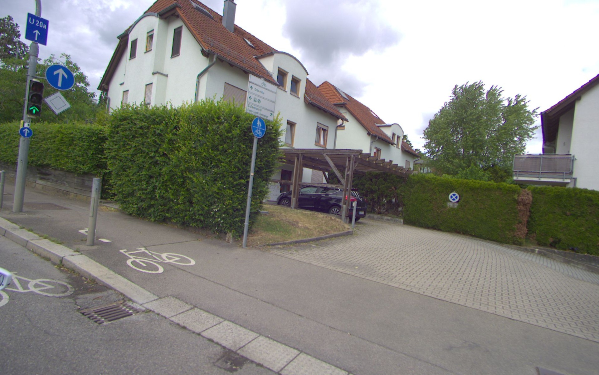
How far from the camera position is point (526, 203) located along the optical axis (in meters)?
12.3

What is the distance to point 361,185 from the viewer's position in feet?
54.7

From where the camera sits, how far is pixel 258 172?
7.45m

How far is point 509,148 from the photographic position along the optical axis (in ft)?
131

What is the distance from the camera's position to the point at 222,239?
717 centimetres

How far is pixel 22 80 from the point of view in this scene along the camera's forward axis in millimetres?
16659

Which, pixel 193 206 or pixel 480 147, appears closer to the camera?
pixel 193 206

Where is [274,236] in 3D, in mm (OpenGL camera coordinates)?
(-664, -973, -7623)

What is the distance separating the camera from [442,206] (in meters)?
14.1

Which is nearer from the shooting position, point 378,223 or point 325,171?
point 378,223

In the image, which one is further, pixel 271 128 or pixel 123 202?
pixel 123 202

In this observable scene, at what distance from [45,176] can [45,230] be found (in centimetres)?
921

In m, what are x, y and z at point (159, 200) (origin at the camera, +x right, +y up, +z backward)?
(-3.67, -0.11, -8.00)

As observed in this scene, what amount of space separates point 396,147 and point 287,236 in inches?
927

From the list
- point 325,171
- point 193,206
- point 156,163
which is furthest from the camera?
point 325,171

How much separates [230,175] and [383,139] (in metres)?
20.7

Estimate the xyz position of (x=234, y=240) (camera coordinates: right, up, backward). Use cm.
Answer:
(-150, -97, -695)

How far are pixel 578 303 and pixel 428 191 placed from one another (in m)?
9.25

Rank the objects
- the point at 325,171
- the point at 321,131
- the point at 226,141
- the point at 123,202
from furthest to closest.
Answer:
the point at 321,131 > the point at 325,171 > the point at 123,202 > the point at 226,141

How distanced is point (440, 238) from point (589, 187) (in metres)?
8.00

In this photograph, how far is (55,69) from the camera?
7.63 metres

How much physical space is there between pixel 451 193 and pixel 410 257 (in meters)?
7.33

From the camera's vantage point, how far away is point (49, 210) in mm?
8772
